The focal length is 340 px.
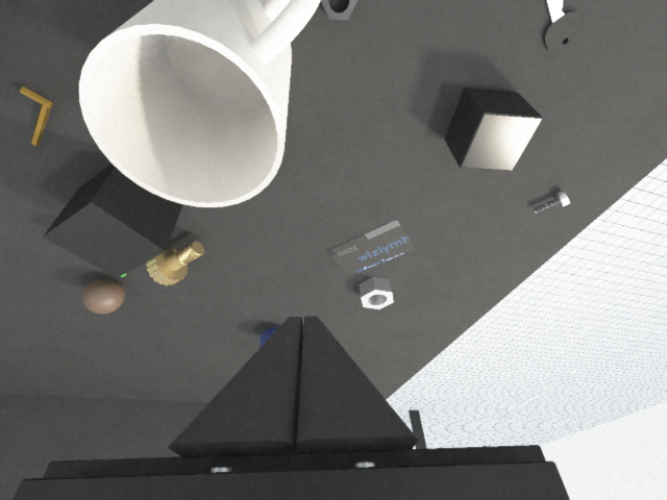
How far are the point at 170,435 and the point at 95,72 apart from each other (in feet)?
2.292

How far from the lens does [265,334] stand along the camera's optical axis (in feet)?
1.539

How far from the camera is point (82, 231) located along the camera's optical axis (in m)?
0.255

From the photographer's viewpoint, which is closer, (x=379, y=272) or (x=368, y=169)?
(x=368, y=169)

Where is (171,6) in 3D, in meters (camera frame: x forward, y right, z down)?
(0.136, -0.065, -0.098)

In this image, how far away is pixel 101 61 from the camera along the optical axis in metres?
0.133

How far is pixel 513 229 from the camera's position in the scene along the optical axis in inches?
14.53

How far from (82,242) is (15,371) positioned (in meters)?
0.478

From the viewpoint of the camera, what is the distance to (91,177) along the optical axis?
29.1 cm

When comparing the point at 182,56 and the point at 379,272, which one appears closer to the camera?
the point at 182,56

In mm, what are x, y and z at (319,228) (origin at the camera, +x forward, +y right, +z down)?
(352, -15, -22)

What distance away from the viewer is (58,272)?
379 millimetres

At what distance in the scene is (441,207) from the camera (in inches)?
13.38

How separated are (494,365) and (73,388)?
8.741 ft

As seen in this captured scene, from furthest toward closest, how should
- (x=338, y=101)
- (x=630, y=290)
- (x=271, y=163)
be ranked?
(x=630, y=290) → (x=338, y=101) → (x=271, y=163)

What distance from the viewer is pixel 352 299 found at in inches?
17.77

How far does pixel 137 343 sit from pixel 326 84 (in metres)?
0.468
